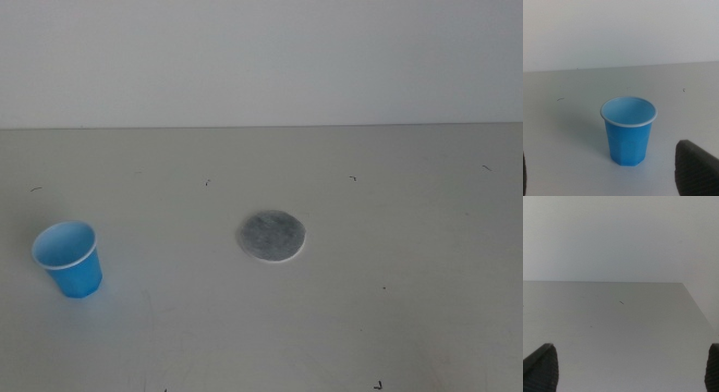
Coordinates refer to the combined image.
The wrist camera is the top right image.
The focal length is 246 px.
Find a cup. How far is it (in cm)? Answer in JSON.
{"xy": [628, 133], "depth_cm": 30.1}
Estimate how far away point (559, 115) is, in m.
0.46
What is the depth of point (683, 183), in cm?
11.0
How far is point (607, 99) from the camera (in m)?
0.51
